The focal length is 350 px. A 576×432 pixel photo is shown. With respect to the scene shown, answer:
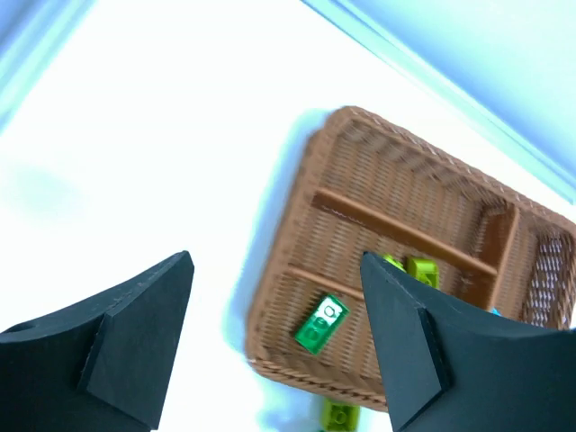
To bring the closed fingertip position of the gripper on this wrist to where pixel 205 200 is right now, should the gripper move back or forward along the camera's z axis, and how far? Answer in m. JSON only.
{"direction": "forward", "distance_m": 0.238}

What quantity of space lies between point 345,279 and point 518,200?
241 millimetres

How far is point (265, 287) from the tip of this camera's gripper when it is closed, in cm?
19.5

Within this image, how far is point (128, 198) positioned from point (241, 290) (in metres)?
0.15

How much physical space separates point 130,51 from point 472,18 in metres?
0.39

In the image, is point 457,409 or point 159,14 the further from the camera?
point 159,14

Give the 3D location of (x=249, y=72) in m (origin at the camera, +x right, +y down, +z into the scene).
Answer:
(-0.048, -0.167, 0.409)

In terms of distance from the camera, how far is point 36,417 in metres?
0.06

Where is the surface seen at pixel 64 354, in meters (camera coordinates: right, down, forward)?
(-0.043, 0.026, 0.066)

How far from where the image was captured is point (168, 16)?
386 mm

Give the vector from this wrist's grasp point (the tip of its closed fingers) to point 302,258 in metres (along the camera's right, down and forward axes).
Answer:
(0.020, 0.030, 0.258)

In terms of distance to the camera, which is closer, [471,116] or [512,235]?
[512,235]

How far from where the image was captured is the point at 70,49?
35.7 centimetres

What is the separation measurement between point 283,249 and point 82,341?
27.6 centimetres

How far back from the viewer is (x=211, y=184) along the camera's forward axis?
0.39m

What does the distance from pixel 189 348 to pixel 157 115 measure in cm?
25.1

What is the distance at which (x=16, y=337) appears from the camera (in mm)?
64

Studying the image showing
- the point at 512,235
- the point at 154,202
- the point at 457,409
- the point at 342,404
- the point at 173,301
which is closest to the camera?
the point at 457,409

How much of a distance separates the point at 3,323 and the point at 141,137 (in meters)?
0.22

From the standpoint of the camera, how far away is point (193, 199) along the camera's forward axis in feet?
1.26

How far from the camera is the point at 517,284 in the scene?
0.50 m

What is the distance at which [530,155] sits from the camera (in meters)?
0.53

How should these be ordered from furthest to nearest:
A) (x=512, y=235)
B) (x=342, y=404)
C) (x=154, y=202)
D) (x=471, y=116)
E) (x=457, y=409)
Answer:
1. (x=471, y=116)
2. (x=512, y=235)
3. (x=342, y=404)
4. (x=154, y=202)
5. (x=457, y=409)

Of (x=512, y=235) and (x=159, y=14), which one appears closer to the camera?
(x=159, y=14)

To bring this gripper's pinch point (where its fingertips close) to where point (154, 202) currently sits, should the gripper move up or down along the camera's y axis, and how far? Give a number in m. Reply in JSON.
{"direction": "up", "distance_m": 0.033}

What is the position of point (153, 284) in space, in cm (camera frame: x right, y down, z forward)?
(-4.3, 2.1, 10.9)

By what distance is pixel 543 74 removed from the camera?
0.42 meters
